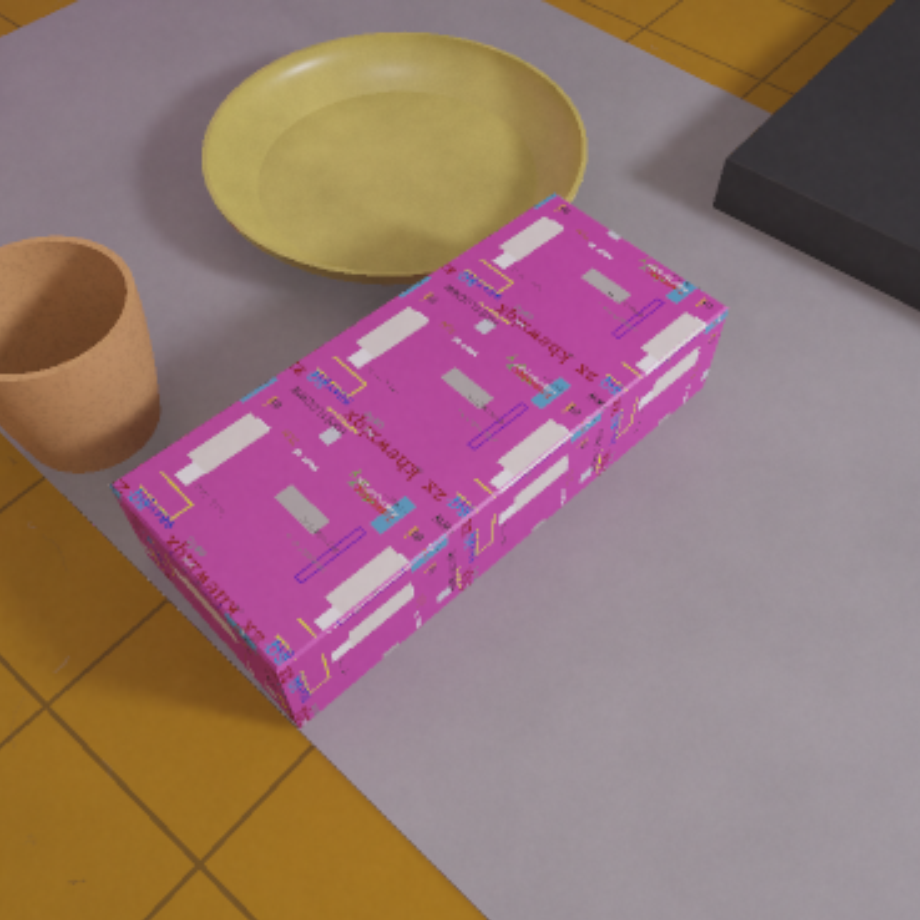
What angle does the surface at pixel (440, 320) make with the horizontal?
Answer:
0°
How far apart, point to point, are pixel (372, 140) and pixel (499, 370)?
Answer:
15.0 centimetres
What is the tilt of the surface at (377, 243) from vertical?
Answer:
90°
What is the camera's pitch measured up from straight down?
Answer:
35°
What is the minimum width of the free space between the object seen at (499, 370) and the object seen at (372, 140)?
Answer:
0.4 centimetres
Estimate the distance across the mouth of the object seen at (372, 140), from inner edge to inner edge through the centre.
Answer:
12.9 centimetres
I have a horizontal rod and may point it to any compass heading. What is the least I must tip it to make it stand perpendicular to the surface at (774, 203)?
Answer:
0°
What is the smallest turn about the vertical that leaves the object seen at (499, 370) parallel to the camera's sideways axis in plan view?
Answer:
43°
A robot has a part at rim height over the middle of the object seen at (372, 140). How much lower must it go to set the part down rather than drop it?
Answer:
1.5 centimetres
